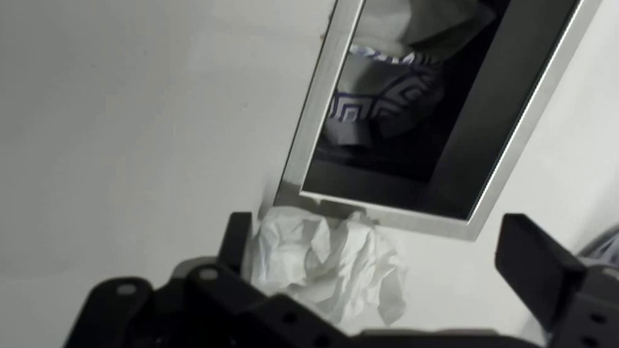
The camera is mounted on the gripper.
Which is the far one, the point at (144, 65) or the point at (188, 247)?
Answer:
point at (188, 247)
How big is the depth gap between the point at (228, 179) and the point at (49, 2) in inches? No need to be exact. Digits only.
Answer:
3
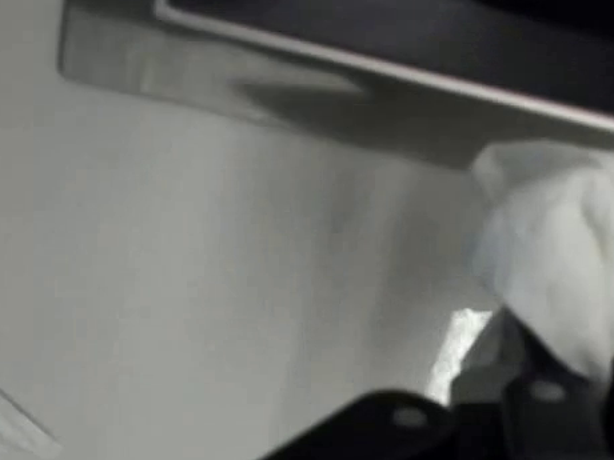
Which is the far one, the point at (130, 423) or the point at (346, 119)?
Answer:
point at (130, 423)
